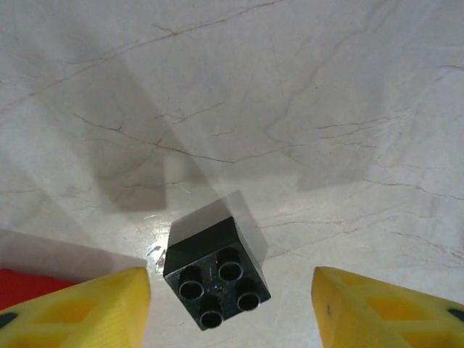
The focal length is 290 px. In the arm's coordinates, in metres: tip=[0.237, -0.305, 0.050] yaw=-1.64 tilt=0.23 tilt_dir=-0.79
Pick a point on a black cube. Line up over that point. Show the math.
Black cube: pixel (216, 283)
Going straight down, the gripper lands at: (225, 263)
Error right in the picture: about -0.003 m
Error up in the picture: about -0.009 m
Picture right, in the arm's axes = (cos(yaw), sin(yaw)) = (cos(-1.64), sin(-1.64)) = (-0.069, -0.998)
Picture up, in the arm's axes = (-sin(yaw), cos(yaw)) = (0.998, -0.069)
Move = error right * picture right + error up * picture up = -0.003 * (-0.069, -0.998) + (-0.009) * (0.998, -0.069) = (-0.009, 0.004) m
Target = tip + move = (0.237, -0.305) + (-0.009, 0.004) = (0.228, -0.301) m
Length of the move = sqrt((-0.009)^2 + 0.004^2) = 0.010 m
Already lined up (within 0.02 m)? 0.010 < 0.02, so yes
